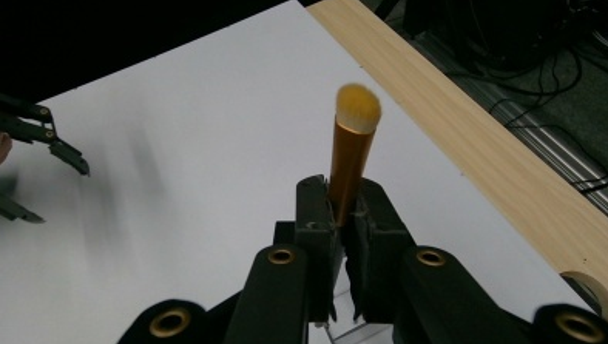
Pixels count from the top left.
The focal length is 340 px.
Query: depth of the spot at (0, 105)
Answer in cm.
Result: About 29.7 cm from the camera.
Query: Not the pixel distance, the real one: how far is the spot at (486, 209) from the spot at (440, 102) in cm?
Result: Roughly 16.5 cm in a straight line.
Query: Along the viewing direction, how far away is the spot at (314, 333) in cm?
Result: The depth is 28.9 cm.
Query: Tell me how far into the scene the spot at (486, 209) sits, measured from the camera. Answer in cm.
Result: Depth: 33.6 cm.
Query: 10 cm — is the spot at (405, 252) closer than that to the camera? Write 1 for yes and 0 for no.
Result: 1
